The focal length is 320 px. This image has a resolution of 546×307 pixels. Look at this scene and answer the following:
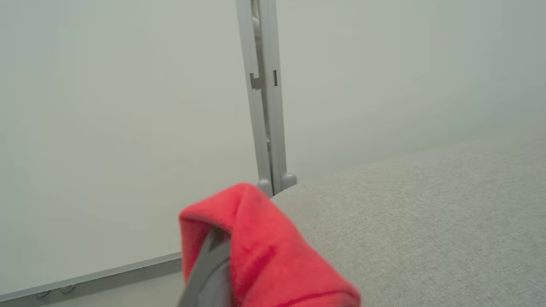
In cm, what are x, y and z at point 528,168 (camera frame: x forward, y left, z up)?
(47.2, -34.9, -2.2)

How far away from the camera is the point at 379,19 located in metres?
0.781

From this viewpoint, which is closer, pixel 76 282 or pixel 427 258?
pixel 427 258

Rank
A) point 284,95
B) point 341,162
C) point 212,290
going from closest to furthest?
point 212,290 → point 284,95 → point 341,162

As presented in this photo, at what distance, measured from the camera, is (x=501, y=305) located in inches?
10.91

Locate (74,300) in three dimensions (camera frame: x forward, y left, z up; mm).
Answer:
(768, 532, -396)

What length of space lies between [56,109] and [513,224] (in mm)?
771

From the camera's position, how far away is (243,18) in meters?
0.695

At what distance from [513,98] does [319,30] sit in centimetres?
62.6

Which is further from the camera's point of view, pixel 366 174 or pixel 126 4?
pixel 126 4

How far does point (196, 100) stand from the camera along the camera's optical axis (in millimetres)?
709

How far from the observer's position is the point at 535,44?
0.936m

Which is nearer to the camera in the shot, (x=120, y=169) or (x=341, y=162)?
(x=120, y=169)

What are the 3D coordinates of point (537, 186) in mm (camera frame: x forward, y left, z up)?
(426, -327, -42)

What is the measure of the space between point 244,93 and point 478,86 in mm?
642

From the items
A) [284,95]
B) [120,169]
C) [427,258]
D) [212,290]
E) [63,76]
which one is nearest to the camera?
[212,290]

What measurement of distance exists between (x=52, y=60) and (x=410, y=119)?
858 mm

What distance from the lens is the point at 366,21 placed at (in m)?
0.772

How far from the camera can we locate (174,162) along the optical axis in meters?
0.734

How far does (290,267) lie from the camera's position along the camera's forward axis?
71 millimetres

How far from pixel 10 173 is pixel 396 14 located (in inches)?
37.00

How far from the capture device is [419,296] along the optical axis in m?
0.298

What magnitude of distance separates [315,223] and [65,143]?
55.7 centimetres
